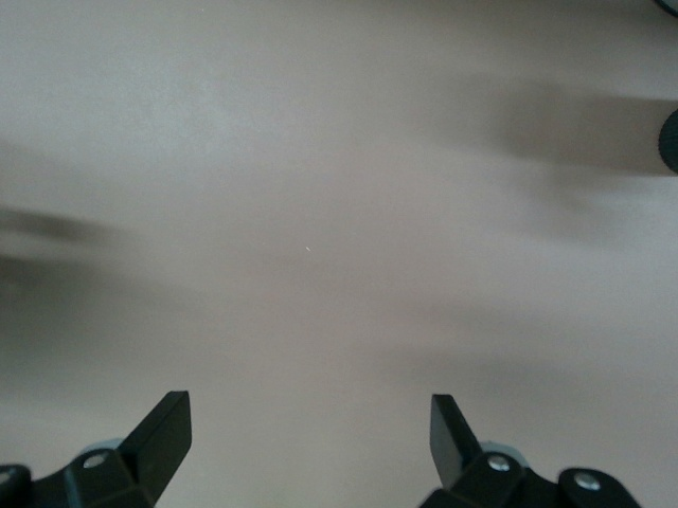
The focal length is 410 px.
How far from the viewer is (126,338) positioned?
23.28 inches

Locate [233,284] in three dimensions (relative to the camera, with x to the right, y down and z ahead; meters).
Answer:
(-0.152, 0.040, 0.575)

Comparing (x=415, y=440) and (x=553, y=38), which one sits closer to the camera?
(x=553, y=38)

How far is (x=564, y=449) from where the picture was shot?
23.77 inches

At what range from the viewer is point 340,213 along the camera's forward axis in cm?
55.6

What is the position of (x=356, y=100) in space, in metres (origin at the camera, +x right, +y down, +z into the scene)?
(0.019, -0.203, 0.533)

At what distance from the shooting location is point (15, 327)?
592 mm

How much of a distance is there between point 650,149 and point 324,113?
0.43 meters

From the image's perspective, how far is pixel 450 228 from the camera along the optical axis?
55.6 cm

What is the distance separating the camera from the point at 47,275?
22.79 inches

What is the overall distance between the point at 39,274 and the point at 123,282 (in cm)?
12.1

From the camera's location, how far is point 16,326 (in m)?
0.59

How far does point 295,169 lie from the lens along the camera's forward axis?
54.8 centimetres

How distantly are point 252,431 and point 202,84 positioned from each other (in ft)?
1.63

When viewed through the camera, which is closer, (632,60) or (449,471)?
(449,471)

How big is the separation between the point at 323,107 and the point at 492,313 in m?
0.36
